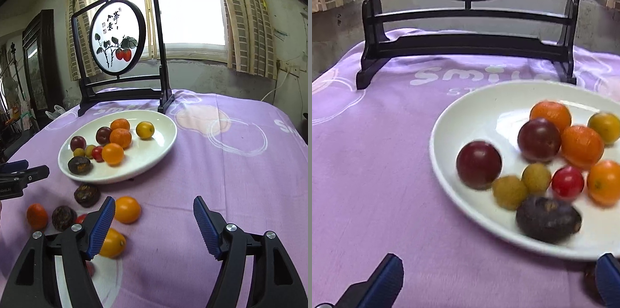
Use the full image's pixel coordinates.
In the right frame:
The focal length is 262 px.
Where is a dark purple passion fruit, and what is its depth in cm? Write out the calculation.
Pixel: (549, 220)
Edges: (516, 212), (580, 228)
Span in the image = √((580 − 516)² + (228 − 212)²) = 66 px
True span ≈ 4.7 cm
Depth = focal length × true span / span in the image = 262 × 4.7 / 66 = 18.7 cm
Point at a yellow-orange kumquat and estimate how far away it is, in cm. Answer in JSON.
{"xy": [607, 127], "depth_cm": 26.1}
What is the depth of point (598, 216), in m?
0.212
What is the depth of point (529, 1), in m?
0.821
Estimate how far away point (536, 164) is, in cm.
21.6
